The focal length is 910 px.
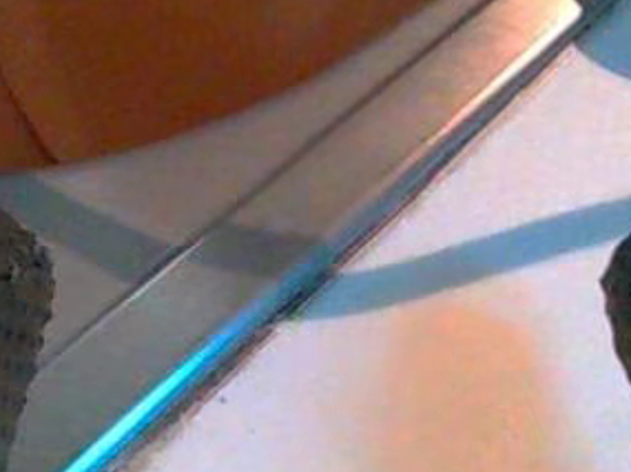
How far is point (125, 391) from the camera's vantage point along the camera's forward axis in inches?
5.47

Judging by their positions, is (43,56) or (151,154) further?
(43,56)

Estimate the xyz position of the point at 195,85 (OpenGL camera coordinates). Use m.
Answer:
(-0.035, 0.044, -0.260)

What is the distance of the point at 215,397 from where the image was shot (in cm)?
14.3

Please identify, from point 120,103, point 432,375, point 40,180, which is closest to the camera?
point 432,375

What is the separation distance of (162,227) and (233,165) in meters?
0.019

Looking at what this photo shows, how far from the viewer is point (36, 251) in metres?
0.096

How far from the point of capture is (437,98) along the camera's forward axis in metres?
0.178

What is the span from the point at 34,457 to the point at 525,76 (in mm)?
119

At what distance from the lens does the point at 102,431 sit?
0.135 m

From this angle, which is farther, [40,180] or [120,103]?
[120,103]

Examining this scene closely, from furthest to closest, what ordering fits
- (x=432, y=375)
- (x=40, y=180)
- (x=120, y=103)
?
(x=120, y=103)
(x=40, y=180)
(x=432, y=375)

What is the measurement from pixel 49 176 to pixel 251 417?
2.64 inches

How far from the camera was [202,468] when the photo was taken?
0.135 meters

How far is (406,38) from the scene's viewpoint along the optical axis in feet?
0.629

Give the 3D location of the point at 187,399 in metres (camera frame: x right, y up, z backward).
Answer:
(-0.021, -0.026, -0.142)

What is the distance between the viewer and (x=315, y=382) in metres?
0.144

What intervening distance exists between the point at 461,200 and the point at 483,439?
47mm

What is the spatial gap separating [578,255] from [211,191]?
67 mm

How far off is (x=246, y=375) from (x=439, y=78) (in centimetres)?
7.5

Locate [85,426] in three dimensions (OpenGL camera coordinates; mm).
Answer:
(-35, -29, -135)

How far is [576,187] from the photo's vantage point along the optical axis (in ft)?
0.550
